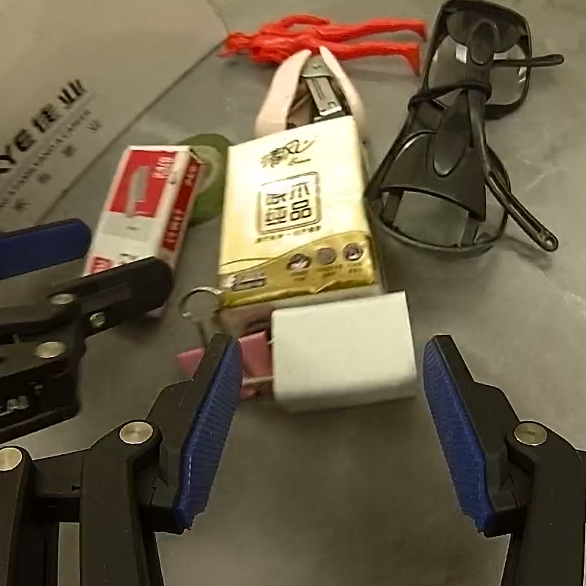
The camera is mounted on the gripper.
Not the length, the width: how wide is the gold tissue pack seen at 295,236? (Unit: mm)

around 47 mm

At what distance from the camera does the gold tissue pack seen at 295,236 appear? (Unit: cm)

around 13.5 cm

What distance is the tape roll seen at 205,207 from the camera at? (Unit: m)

around 0.186 m

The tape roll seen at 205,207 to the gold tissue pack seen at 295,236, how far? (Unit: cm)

around 6.7 cm

